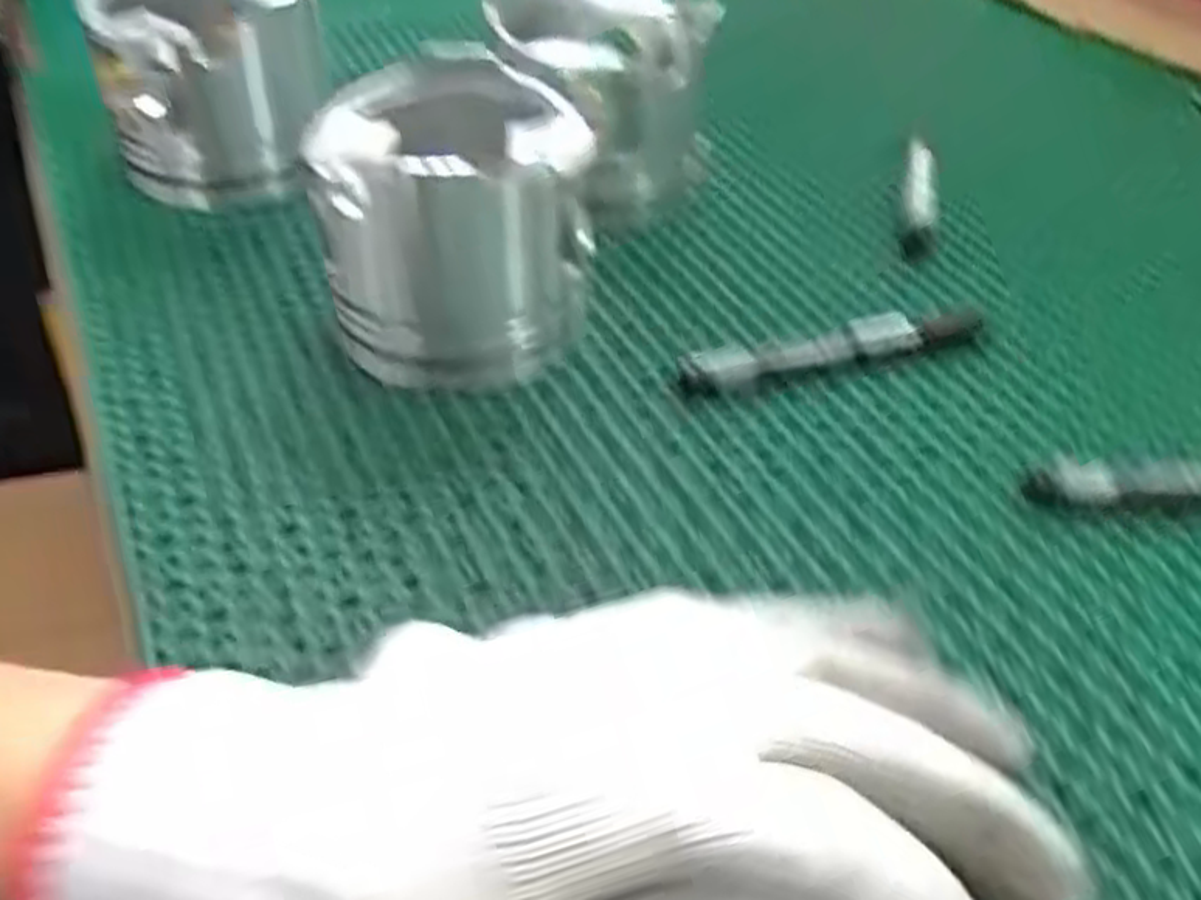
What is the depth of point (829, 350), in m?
0.452
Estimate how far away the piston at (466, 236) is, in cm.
44.9
